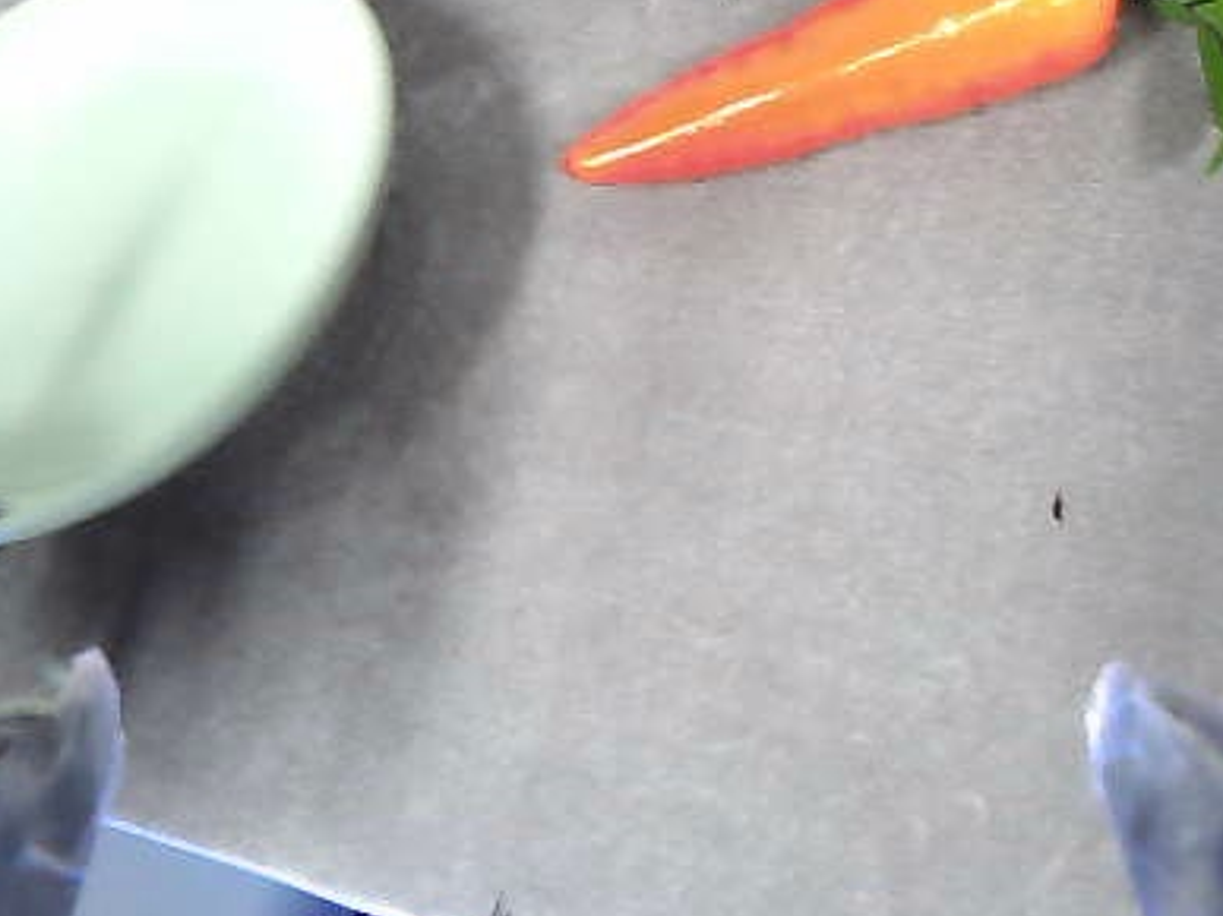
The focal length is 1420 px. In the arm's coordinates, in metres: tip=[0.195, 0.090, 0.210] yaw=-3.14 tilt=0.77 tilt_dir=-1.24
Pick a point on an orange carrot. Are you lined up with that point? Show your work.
Orange carrot: at (993, 11)
Where the gripper would land if lowered vertically: (873, 847)
Offset right in the picture ≈ 0.041 m
Offset up in the picture ≈ 0.179 m
Picture right, in the arm's axes = (cos(yaw), sin(yaw)) = (cos(-3.14), sin(-3.14)) = (-1.000, -0.002)
Picture up, in the arm's axes = (-sin(yaw), cos(yaw)) = (0.002, -1.000)
Move = offset right × picture right + offset up × picture up = 0.041 × (-1.000, -0.002) + 0.179 × (0.002, -1.000) = (-0.041, -0.179) m
Target = tip + move = (0.195, 0.090) + (-0.041, -0.179) = (0.154, -0.089) m
Distance to move = √((-0.041)² + (-0.179)²) = 0.184 m
Lined up (within 0.02 m)? 0.184 ≥ 0.02, so no
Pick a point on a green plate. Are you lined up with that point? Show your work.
Green plate: at (80, 244)
Where the gripper would land if lowered vertically: (873, 847)
Offset right in the picture ≈ -0.214 m
Offset up in the picture ≈ 0.165 m
Picture right, in the arm's axes = (cos(yaw), sin(yaw)) = (cos(-3.14), sin(-3.14)) = (-1.000, -0.002)
Picture up, in the arm's axes = (-sin(yaw), cos(yaw)) = (0.002, -1.000)
Move = offset right × picture right + offset up × picture up = -0.214 × (-1.000, -0.002) + 0.165 × (0.002, -1.000) = (0.214, -0.165) m
Target = tip + move = (0.195, 0.090) + (0.214, -0.165) = (0.409, -0.075) m
Distance to move = √(0.214² + (-0.165)²) = 0.270 m
Lined up (within 0.02 m)? 0.270 ≥ 0.02, so no
